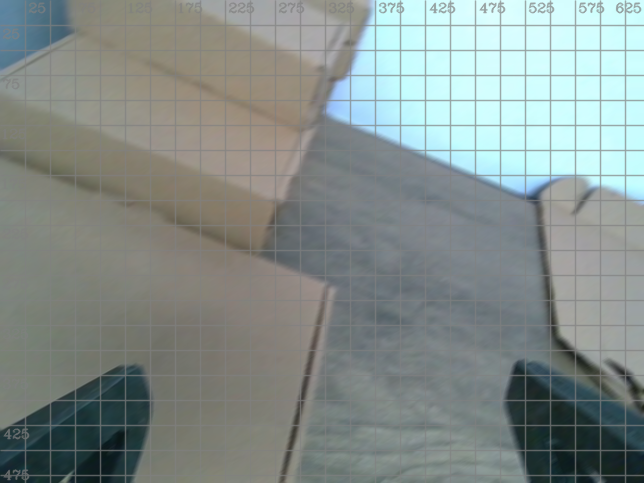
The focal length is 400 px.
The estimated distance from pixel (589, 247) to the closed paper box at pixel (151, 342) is 56.5 cm.
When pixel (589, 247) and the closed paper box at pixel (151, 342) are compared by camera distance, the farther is pixel (589, 247).
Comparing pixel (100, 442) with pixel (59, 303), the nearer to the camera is pixel (100, 442).
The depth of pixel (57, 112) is 23.0 cm.
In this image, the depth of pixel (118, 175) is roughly 25.0 cm.
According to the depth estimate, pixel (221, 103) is 28.7 cm from the camera.
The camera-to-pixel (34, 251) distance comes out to 21.6 cm.
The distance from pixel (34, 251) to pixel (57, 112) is 8.3 cm.
